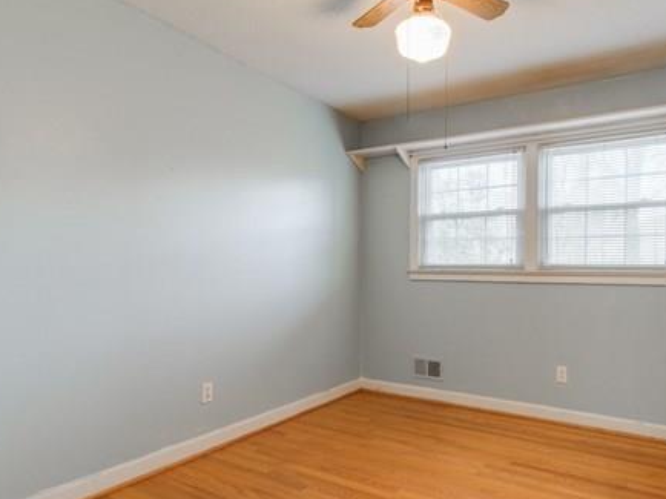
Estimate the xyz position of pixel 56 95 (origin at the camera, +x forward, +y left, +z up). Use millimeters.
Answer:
(2409, 1280, 713)

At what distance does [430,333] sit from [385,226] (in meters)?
1.06

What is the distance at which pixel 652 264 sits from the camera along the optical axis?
9.37 feet

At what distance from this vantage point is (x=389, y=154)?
4.14 meters

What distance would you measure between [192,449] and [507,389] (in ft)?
7.55

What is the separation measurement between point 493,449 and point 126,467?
2136 mm

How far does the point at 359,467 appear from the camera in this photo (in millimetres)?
2596

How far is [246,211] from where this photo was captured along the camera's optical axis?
3.30 m

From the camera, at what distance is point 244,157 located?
3303mm

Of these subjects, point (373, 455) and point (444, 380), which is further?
point (444, 380)

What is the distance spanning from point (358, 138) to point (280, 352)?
2119 mm

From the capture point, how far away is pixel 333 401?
3.88 m

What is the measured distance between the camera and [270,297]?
3457mm

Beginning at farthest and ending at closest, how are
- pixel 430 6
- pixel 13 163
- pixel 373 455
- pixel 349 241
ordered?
1. pixel 349 241
2. pixel 373 455
3. pixel 13 163
4. pixel 430 6

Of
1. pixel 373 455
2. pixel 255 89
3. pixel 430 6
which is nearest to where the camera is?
pixel 430 6

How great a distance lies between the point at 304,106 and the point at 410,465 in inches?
110

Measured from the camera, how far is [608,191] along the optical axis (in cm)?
305

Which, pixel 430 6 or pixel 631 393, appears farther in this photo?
pixel 631 393

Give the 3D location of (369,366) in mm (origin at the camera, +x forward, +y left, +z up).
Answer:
(4215, -355, -1100)

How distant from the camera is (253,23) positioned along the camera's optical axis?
9.14ft

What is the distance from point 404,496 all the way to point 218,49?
289 cm

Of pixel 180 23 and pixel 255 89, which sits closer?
pixel 180 23

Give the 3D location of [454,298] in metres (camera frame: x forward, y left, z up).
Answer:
(3.74, -1.04, -0.42)
